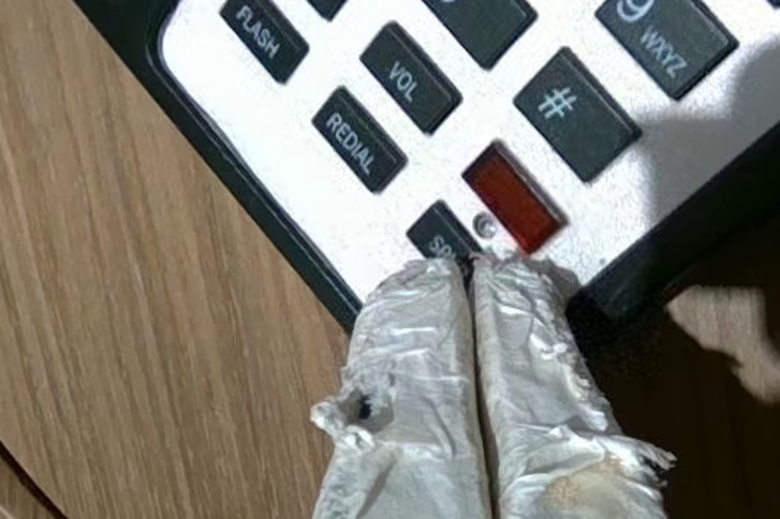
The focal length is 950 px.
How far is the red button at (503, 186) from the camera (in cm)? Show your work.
Real size ≈ 1.5 cm
Edge pixels: (479, 157), (547, 240)
Size in the image = √((547 - 479)² + (240 - 157)²) = 107 px
Depth = focal length × real size / size in the image = 950 × 1.5 / 107 = 13.3 cm
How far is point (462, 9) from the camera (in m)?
0.123
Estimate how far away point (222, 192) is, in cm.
18.9
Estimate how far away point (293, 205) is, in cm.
14.8
